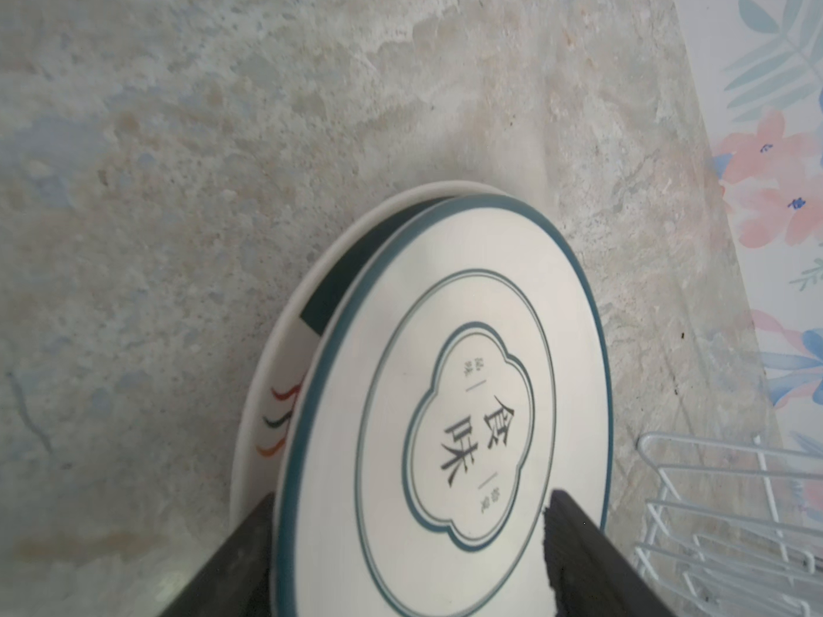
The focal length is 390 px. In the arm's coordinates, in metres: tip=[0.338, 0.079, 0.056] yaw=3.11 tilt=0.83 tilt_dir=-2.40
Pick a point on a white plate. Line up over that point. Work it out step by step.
White plate: pixel (454, 415)
Going straight down, the gripper lands at: (365, 484)
Offset right in the image ≈ 0.044 m
Offset up in the image ≈ 0.010 m
Image right, in the arm's axes = (cos(yaw), sin(yaw)) = (cos(3.11), sin(3.11)) = (-1.000, 0.032)
Image up, in the arm's axes = (-sin(yaw), cos(yaw)) = (-0.032, -1.000)
Move = offset right * image right + offset up * image up = 0.044 * (-1.000, 0.032) + 0.010 * (-0.032, -1.000) = (-0.044, -0.009) m
Goal = tip + move = (0.338, 0.079) + (-0.044, -0.009) = (0.294, 0.070) m
Length of the move = sqrt((-0.044)^2 + (-0.009)^2) = 0.045 m
Lined up to begin with (within 0.02 m)? 0.045 >= 0.02, so no
